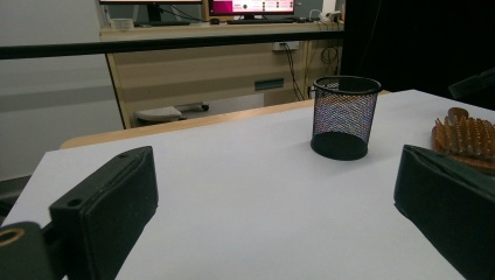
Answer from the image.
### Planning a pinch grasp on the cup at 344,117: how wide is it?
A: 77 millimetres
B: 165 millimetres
A: 77 millimetres

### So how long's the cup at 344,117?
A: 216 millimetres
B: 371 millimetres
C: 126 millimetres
C: 126 millimetres

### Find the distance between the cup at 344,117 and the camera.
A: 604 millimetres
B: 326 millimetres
B: 326 millimetres

